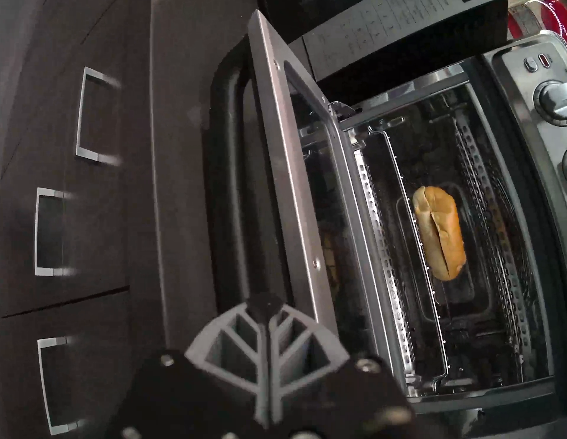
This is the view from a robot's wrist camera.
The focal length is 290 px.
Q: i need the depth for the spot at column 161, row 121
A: Estimated at 201 mm.
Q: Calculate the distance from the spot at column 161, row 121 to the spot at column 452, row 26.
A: Looks like 327 mm.
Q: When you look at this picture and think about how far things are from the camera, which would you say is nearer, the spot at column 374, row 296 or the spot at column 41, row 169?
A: The nearer one is the spot at column 374, row 296.
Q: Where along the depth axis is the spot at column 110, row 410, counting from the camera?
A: 189 mm, roughly.
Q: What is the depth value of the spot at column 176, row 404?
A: The camera is 58 mm from the spot at column 176, row 404.
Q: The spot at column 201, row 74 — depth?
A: Roughly 258 mm.
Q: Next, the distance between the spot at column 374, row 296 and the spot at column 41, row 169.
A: It's about 477 mm.
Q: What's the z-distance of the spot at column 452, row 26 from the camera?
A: Depth: 288 mm.
